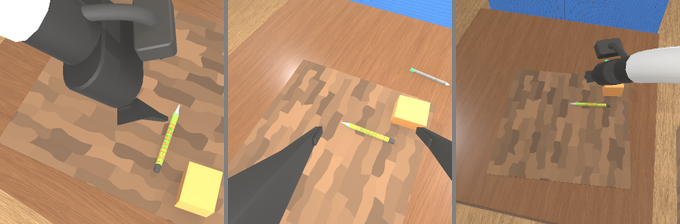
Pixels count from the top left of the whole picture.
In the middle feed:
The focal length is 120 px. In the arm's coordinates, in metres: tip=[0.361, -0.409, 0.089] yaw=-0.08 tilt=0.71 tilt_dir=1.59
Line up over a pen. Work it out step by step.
Pen: at (370, 133)
Where the gripper would land if lowered vertically: (368, 144)
Gap right in the image ≈ 0.005 m
Gap up in the image ≈ 0.024 m
Image right, in the arm's axes = (cos(yaw), sin(yaw)) = (cos(-0.08), sin(-0.08)) = (0.997, -0.080)
Image up, in the arm's axes = (-sin(yaw), cos(yaw)) = (0.080, 0.997)
Move = gap right * image right + gap up * image up = 0.005 * (0.997, -0.080) + 0.024 * (0.080, 0.997) = (0.007, 0.024) m
Goal = tip + move = (0.361, -0.409) + (0.007, 0.024) = (0.368, -0.385) m
Distance to move = sqrt(0.007^2 + 0.024^2) = 0.025 m
Lined up to begin with (within 0.02 m)? 0.025 >= 0.02, so no
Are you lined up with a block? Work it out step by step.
Block: at (410, 112)
Where the gripper would land if lowered vertically: (368, 144)
Gap right in the image ≈ 0.086 m
Gap up in the image ≈ 0.060 m
Image right, in the arm's axes = (cos(yaw), sin(yaw)) = (cos(-0.08), sin(-0.08)) = (0.997, -0.080)
Image up, in the arm's axes = (-sin(yaw), cos(yaw)) = (0.080, 0.997)
Move = gap right * image right + gap up * image up = 0.086 * (0.997, -0.080) + 0.060 * (0.080, 0.997) = (0.091, 0.053) m
Goal = tip + move = (0.361, -0.409) + (0.091, 0.053) = (0.452, -0.356) m
Distance to move = sqrt(0.091^2 + 0.053^2) = 0.105 m
Lined up (within 0.02 m)? 0.105 >= 0.02, so no
